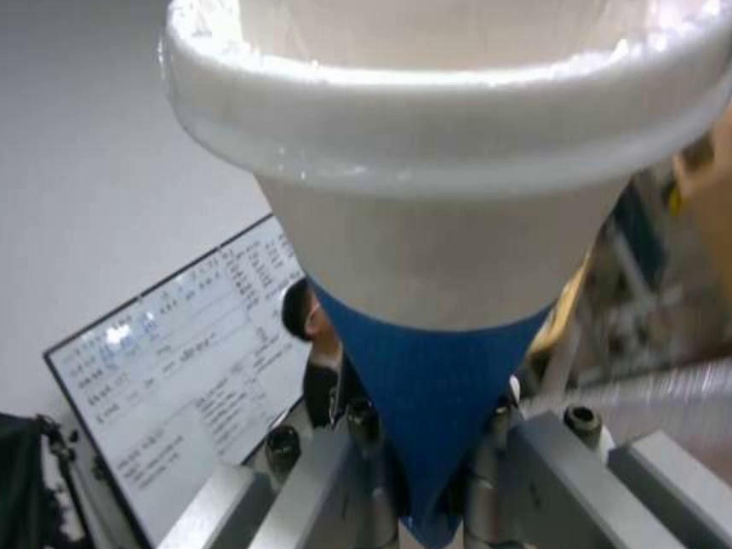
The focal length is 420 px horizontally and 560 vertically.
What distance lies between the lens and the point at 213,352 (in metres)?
2.358

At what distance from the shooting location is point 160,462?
2.058m

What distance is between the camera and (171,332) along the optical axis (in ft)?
7.388

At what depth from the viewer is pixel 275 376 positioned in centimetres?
256.1

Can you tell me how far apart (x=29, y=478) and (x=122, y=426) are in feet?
3.978

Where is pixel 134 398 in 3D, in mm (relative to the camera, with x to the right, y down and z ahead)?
(-1134, 458, 2063)

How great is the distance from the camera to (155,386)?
2133 millimetres

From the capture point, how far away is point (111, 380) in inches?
79.70

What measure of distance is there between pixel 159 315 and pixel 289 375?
79.7 cm

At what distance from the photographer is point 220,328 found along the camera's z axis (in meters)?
2.423

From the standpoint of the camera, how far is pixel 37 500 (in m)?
0.889

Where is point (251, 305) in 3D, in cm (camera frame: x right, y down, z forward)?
(-70.0, 14.1, 258.1)

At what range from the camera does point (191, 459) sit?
214.9 cm

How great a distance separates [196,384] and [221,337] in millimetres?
246

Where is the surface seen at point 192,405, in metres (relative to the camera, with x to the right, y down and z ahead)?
(-0.913, 0.519, 2.216)
